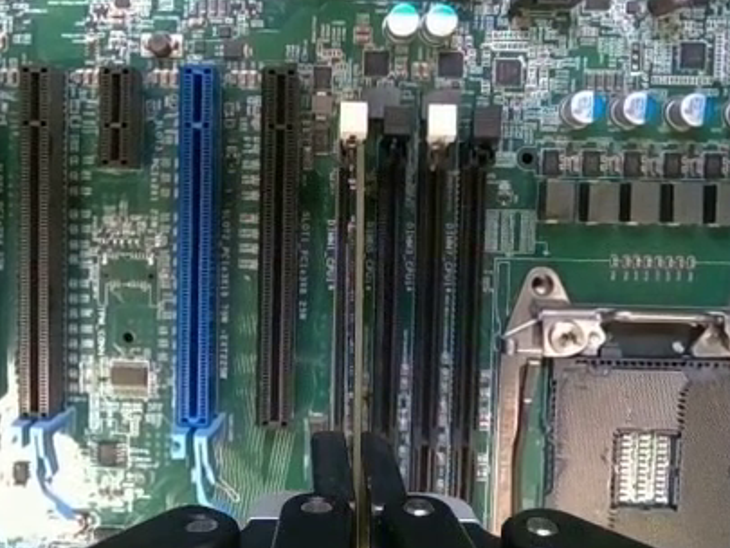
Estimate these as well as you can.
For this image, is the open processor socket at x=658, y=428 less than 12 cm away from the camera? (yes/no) no
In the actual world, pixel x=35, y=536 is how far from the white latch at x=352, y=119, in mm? about 140 mm
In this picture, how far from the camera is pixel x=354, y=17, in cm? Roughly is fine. about 18 cm
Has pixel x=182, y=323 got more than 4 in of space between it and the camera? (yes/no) yes
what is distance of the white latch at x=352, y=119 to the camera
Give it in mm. about 164 mm
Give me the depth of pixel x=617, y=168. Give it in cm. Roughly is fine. about 18 cm
